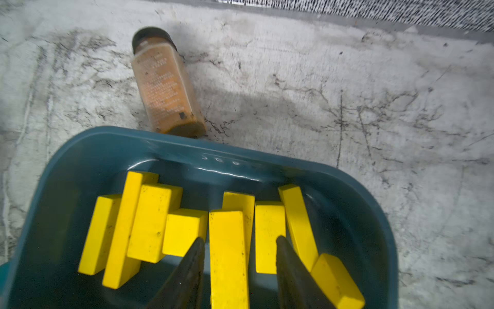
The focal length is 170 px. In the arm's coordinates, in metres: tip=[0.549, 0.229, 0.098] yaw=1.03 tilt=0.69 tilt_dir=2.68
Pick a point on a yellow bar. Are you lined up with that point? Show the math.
Yellow bar: pixel (227, 254)
Spot straight below the gripper: (245, 232)
Gap right in the picture: about -0.014 m
Gap up in the picture: about -0.015 m
Picture right, in the arm's axes = (cos(yaw), sin(yaw)) = (cos(1.03), sin(1.03)) = (0.515, 0.857)
Picture up, in the arm's axes = (-sin(yaw), cos(yaw)) = (-0.857, 0.515)
Move = gap right * picture right + gap up * picture up = -0.014 * (0.515, 0.857) + (-0.015) * (-0.857, 0.515) = (0.006, -0.020) m
New position = tip + move = (0.549, 0.229) + (0.006, -0.020) = (0.555, 0.209) m
Distance to move = sqrt(0.006^2 + (-0.020)^2) = 0.021 m
Lined up (within 0.02 m)? 0.021 >= 0.02, so no
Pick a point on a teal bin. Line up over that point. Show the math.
Teal bin: pixel (88, 144)
Spot straight below the gripper: (245, 232)
Gap right in the picture: about -0.122 m
Gap up in the picture: about 0.061 m
Picture right, in the arm's axes = (cos(yaw), sin(yaw)) = (cos(1.03), sin(1.03)) = (0.515, 0.857)
Picture up, in the arm's axes = (-sin(yaw), cos(yaw)) = (-0.857, 0.515)
Move = gap right * picture right + gap up * picture up = -0.122 * (0.515, 0.857) + 0.061 * (-0.857, 0.515) = (-0.115, -0.073) m
New position = tip + move = (0.549, 0.229) + (-0.115, -0.073) = (0.434, 0.156) m
Distance to move = sqrt((-0.115)^2 + (-0.073)^2) = 0.136 m
Lined up before moving (within 0.02 m)? 0.136 >= 0.02, so no
